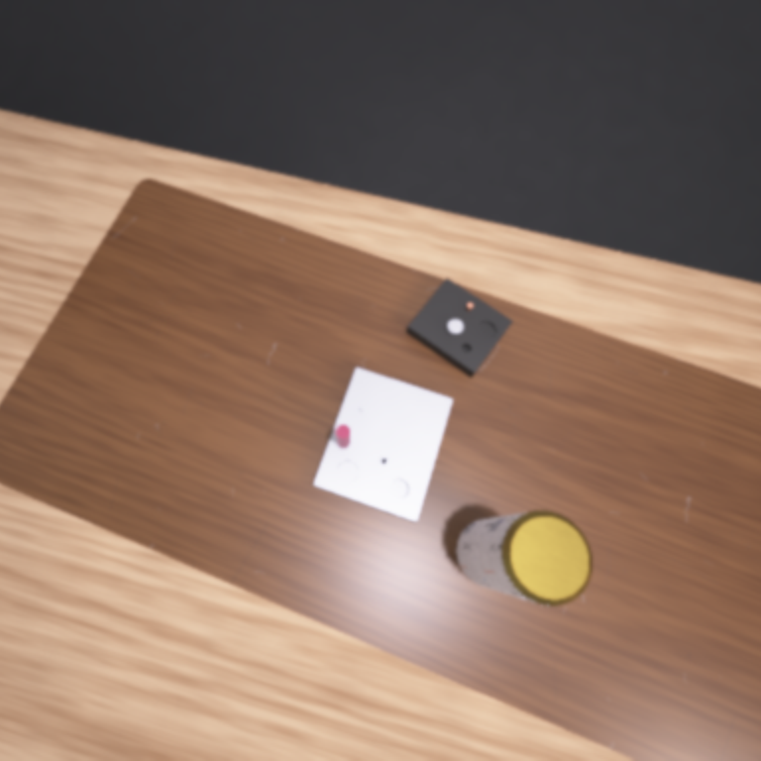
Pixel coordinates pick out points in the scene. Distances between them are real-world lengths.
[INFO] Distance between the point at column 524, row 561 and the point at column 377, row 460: 16.1 cm
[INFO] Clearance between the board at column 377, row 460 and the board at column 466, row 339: 3.1 cm
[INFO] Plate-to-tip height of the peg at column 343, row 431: 4.6 cm
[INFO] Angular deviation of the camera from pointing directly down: 18 degrees
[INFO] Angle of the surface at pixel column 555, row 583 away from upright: 90 degrees
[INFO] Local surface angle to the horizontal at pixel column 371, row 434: 0 degrees
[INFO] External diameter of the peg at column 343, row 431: 1.1 cm
